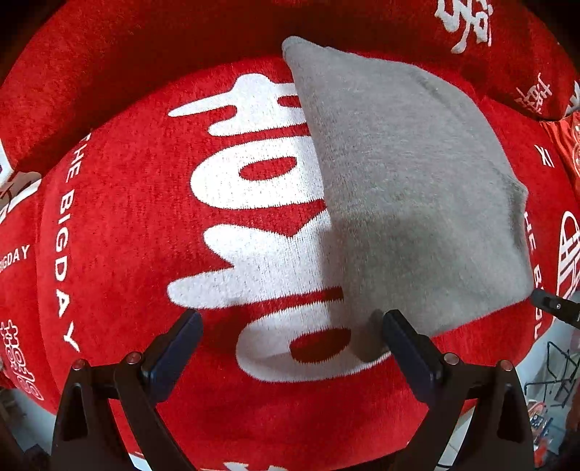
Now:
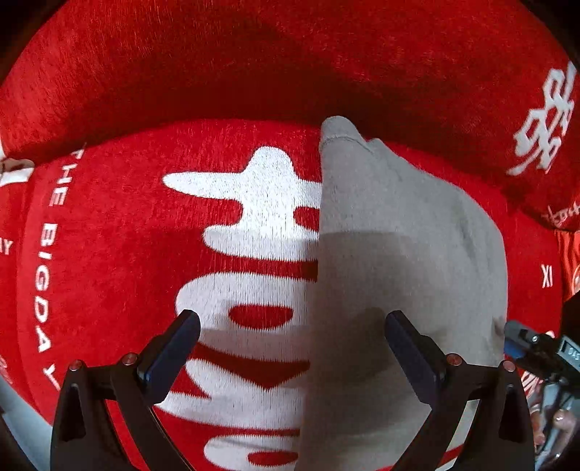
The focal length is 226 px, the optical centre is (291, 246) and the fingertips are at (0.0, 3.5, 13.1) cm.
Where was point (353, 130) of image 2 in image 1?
[306, 41]
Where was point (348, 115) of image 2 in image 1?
[300, 35]
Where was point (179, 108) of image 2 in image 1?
[172, 66]
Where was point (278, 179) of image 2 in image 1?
[259, 88]
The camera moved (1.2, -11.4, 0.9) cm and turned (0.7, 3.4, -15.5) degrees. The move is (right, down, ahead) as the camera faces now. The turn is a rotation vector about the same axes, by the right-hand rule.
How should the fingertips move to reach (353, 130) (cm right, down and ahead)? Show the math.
In image 1: (306, 41)
Lens distortion: too large to triangulate
Depth by eye ≈ 16.1 cm
Right of the camera ≈ 5.0 cm
Down from the camera ≈ -9.4 cm
From the fingertips = (right, down, depth) - fingertips = (5.0, -9.4, 16.1) - (0.0, 3.5, 13.1) = (5.0, -12.9, 3.0) cm
Between the fingers? no
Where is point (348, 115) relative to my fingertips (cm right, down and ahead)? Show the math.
In image 1: (300, 35)
Lens distortion: too large to triangulate
Depth by eye ≈ 16.5 cm
Right of the camera ≈ 4.9 cm
Down from the camera ≈ -11.2 cm
From the fingertips = (right, down, depth) - fingertips = (4.9, -11.2, 16.5) - (0.0, 3.5, 13.1) = (4.9, -14.7, 3.4) cm
Between the fingers? no
